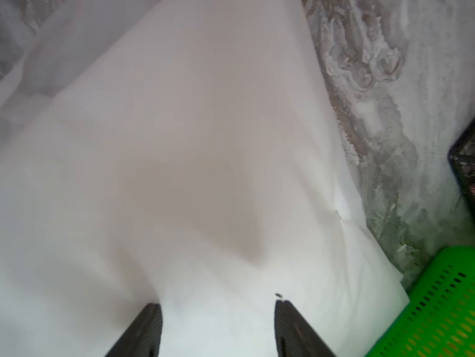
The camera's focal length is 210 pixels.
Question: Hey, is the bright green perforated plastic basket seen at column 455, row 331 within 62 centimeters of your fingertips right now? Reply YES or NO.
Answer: YES

